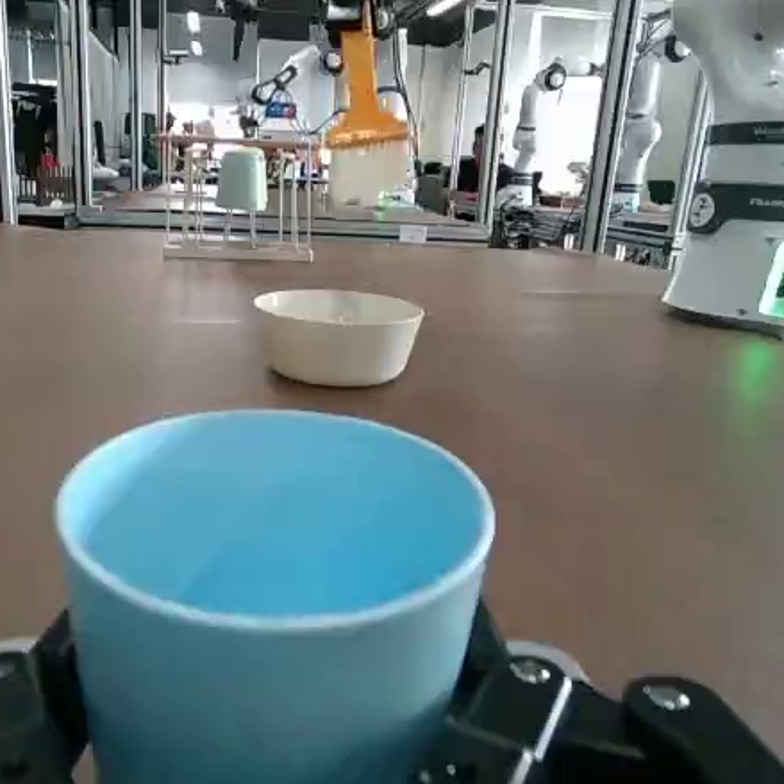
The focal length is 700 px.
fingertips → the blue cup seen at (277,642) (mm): 73
